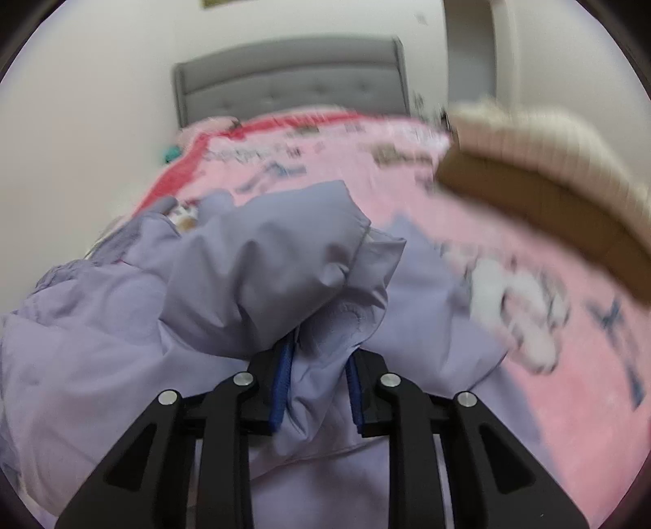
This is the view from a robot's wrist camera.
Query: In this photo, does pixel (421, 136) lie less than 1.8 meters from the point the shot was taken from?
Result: Yes
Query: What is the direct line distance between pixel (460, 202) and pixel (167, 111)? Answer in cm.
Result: It's about 159.4 centimeters.
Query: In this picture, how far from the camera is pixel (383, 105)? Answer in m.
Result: It's roughly 1.437 meters from the lens.
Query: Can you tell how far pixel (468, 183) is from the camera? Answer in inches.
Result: Its depth is about 16.5 inches.
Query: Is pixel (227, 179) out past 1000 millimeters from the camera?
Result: No
